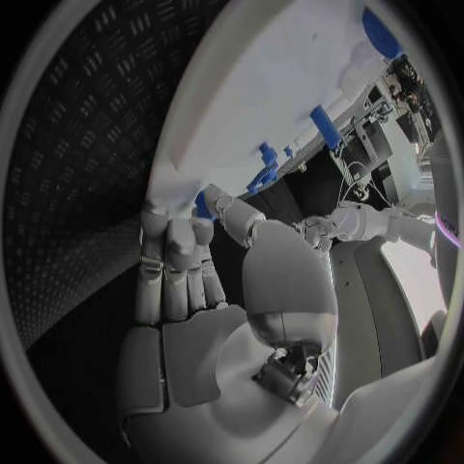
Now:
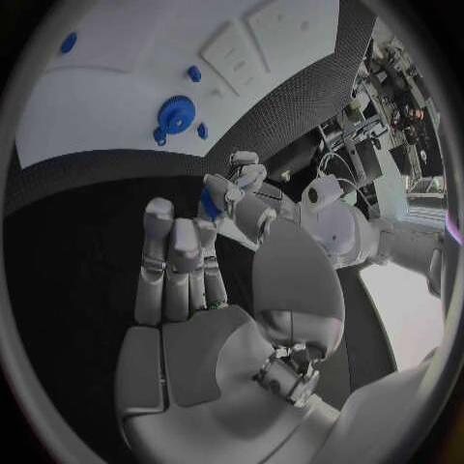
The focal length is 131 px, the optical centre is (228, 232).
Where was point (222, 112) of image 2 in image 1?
[285, 159]
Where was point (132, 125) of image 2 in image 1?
[238, 186]
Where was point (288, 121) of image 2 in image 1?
[317, 140]
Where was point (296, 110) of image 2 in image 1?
hidden
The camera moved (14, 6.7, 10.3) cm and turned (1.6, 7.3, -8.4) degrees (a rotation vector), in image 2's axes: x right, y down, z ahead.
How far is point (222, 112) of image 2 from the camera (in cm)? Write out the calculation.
In image 1: (285, 159)
Lens distortion: too large to triangulate
Estimated depth ≈ 21.8 cm
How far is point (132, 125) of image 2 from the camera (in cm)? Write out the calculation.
In image 1: (238, 186)
Lens distortion: too large to triangulate
Estimated depth ≈ 13.7 cm
